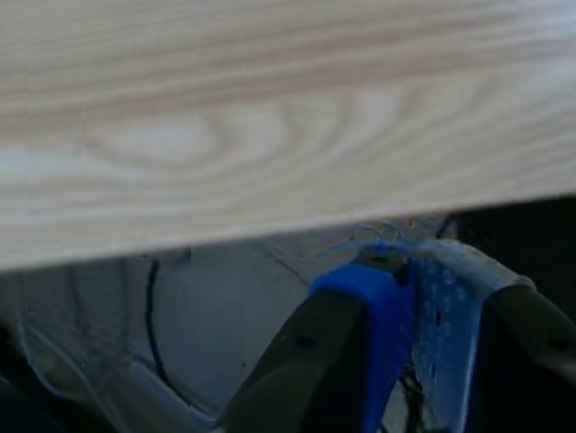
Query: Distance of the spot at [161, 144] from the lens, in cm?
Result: 19.6
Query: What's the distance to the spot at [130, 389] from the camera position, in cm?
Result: 95.7
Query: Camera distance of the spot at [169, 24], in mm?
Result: 199
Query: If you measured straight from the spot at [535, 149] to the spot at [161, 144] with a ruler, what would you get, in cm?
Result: 10.5
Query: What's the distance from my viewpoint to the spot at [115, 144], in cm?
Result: 19.8
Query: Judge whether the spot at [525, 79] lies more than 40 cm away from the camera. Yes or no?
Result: No.
